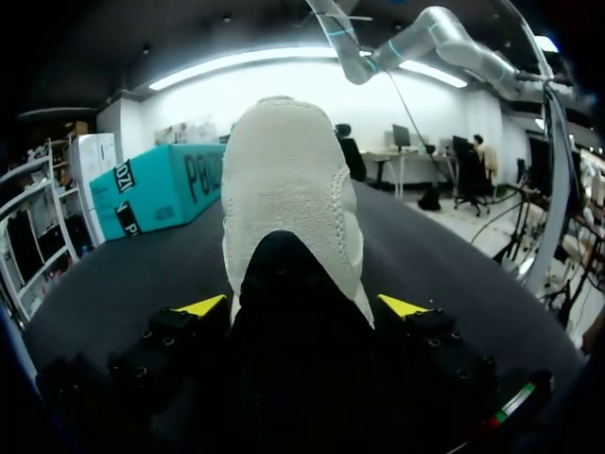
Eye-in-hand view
Question: what is distance of the point at <218, 86> to the camera
(Unit: mm) Answer in a sentence.
Answer: It's roughly 2473 millimetres from the lens.

Question: At what distance from the camera does the point at <273, 126> appear in mm? Answer in a sentence.
Answer: Its depth is about 62 millimetres.

Question: Of the point at <433, 233> and the point at <222, 89>, which is a longer way from the camera? Answer in a sentence.
Answer: The point at <222, 89> is further away.

Question: What's the range from the camera to the point at <239, 139> in mm? Answer in a sentence.
Answer: It's 65 millimetres away.

Question: How far away does the point at <465, 200> sit from the point where this was shot in mm? Tell me briefly.
Answer: Approximately 2392 millimetres.

